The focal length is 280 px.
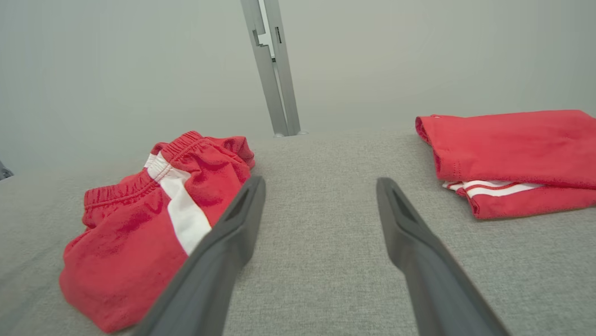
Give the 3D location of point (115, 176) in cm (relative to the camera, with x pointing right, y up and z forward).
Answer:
(-27.0, -1.2, 41.8)

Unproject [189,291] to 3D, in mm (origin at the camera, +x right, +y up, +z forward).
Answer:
(-24, -28, 64)

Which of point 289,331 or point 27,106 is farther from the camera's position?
point 27,106

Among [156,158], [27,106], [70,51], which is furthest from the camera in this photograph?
[27,106]

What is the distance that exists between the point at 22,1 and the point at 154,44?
331 millimetres

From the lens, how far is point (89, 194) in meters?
0.26

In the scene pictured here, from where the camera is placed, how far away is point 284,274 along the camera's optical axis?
22.1 centimetres

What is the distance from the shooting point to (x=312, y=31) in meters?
0.62

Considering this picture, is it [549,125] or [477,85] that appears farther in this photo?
[477,85]

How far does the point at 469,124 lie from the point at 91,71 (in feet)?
2.84

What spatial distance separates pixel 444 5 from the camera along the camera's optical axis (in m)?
0.56

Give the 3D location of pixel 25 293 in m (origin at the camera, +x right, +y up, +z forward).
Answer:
(-0.247, -0.114, 0.252)

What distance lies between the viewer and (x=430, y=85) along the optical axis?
65.2 centimetres

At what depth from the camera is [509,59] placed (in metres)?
0.60

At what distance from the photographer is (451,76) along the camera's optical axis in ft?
2.09

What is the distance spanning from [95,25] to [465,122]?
32.00 inches

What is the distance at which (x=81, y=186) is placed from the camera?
0.41m

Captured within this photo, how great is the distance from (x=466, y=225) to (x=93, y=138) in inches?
38.17

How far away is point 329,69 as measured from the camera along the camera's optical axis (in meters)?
0.66

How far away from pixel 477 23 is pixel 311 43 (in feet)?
1.19

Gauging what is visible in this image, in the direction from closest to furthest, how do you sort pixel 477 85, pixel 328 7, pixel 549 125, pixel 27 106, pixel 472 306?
pixel 472 306 → pixel 549 125 → pixel 328 7 → pixel 477 85 → pixel 27 106

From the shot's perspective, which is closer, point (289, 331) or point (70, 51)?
point (289, 331)

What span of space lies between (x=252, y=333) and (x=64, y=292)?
15.3 centimetres
